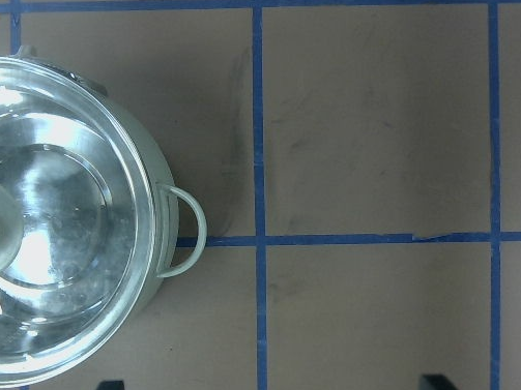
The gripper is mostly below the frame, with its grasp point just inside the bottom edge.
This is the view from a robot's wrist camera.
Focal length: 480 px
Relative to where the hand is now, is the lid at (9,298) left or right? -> left
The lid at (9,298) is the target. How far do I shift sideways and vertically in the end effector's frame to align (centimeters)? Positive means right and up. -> [-20.8, -4.2]
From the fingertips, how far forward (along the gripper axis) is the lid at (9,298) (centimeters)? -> 25.8
